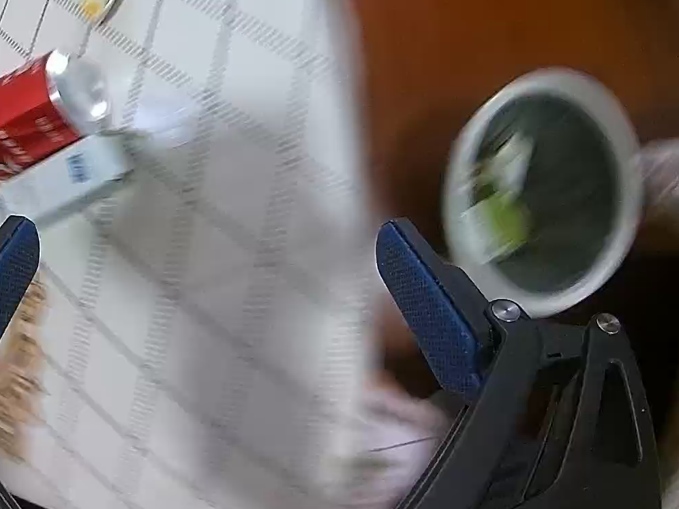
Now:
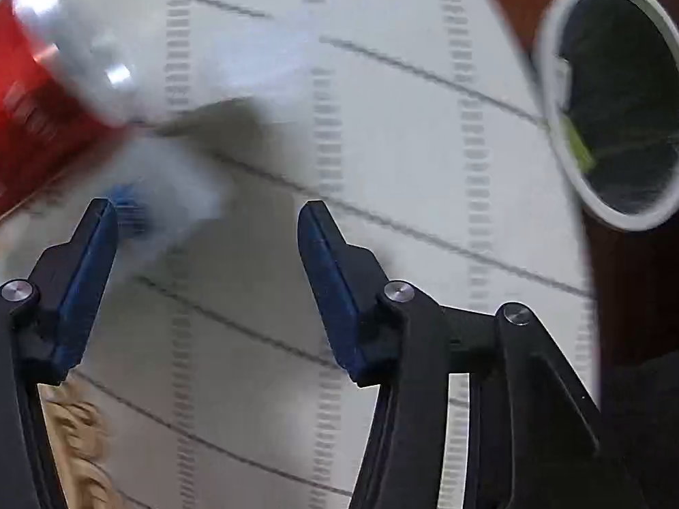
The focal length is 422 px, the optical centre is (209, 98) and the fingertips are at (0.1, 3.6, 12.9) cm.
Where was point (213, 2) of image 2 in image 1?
[160, 69]
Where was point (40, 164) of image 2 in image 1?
[48, 149]
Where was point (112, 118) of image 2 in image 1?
[86, 133]
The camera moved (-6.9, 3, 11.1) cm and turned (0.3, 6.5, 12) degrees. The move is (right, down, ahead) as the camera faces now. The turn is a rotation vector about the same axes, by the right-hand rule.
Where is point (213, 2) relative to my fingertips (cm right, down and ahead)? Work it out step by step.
In image 1: (160, 69)
Lens distortion: small
With the camera's turn undone = (160, 69) rotated by (-0.3, -6.5, -12) degrees = (106, 87)
Disparity in x = 106 − 213 = -107 px
Pixels from centre = 106 − 209 = -103 px
Depth = (focal length × move right − pixels from centre × move ahead) / disparity = (422 × (-6.9) − (-103) × 11.1) / (-107) = (-2911.8 − (-1143.3)) / (-107) = -1768.5 / (-107) = 16.5 cm
Right of the camera = (x − centre x) × depth / focal length = (213 − 209) × 16.5 / 422 = 0.2 cm
Down from the camera = (y − centre y) × depth / focal length = (2 − 98) × 16.5 / 422 = -3.8 cm
From the fingertips = (right, down, depth) − fingertips = (0.2, -3.8, 16.5) − (0.1, 3.6, 12.9) = (0.1, -7.4, 3.6) cm
Would the fingertips close on that exact spot? no
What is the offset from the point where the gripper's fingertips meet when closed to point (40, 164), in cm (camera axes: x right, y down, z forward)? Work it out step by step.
In image 1: (48, 149)
Lens distortion: too large to triangulate
Estimated depth ≈ 11.4 cm
Right of the camera ≈ -4.9 cm
Down from the camera ≈ 1.9 cm
From the fingertips = (right, down, depth) − fingertips = (-4.9, 1.9, 11.4) − (0.1, 3.6, 12.9) = (-5.0, -1.7, -1.5) cm
Would the fingertips close on that exact spot? no
